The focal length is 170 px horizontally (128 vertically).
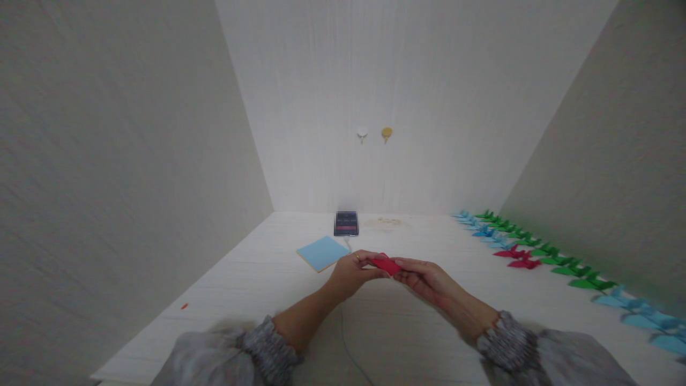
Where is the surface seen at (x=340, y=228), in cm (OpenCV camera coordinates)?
(-1.1, 15.6, 53.4)

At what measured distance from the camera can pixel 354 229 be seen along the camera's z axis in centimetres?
52.9

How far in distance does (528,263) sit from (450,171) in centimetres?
35.5

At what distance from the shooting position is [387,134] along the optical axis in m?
0.491

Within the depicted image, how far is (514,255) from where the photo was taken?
417 mm

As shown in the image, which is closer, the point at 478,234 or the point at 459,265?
the point at 459,265

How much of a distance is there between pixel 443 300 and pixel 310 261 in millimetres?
277

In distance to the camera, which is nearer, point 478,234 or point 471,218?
point 478,234

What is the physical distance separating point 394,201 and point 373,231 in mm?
178

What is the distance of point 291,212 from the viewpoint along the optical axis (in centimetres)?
65.5

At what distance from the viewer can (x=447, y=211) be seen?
2.044ft

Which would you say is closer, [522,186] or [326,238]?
[326,238]

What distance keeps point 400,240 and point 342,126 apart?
0.462m

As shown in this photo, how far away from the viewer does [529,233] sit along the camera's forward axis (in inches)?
18.87

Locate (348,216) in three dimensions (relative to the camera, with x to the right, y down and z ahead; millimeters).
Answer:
(16, 118, 598)

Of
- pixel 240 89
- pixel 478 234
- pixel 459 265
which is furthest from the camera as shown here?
pixel 478 234

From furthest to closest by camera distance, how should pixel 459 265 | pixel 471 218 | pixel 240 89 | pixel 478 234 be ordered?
pixel 471 218
pixel 478 234
pixel 240 89
pixel 459 265

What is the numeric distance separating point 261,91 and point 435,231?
73.6 centimetres

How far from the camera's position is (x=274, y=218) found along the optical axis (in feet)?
2.020

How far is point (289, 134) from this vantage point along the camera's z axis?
507mm

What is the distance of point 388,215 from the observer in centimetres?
63.2

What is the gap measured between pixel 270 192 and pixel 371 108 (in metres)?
0.492

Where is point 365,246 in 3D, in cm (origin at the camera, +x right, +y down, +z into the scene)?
(5.7, 19.8, 45.7)
